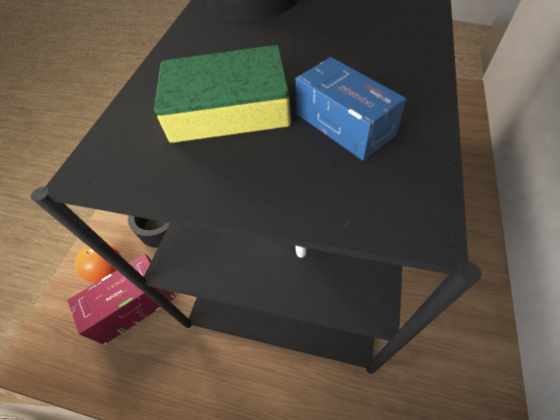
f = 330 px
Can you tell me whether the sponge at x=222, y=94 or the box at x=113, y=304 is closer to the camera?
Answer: The sponge.
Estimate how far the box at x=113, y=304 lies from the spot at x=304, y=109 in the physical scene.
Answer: 17.2 inches.
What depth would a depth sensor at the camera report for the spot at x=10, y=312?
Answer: 59.0 inches.
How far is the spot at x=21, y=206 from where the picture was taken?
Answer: 72.6 inches.
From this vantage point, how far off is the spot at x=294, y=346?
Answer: 20.6 inches.
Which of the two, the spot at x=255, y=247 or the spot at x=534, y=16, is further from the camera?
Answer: The spot at x=534, y=16.
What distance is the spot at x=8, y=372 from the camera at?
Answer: 21.3 inches.
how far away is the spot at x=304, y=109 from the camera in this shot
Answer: 10.5 inches.
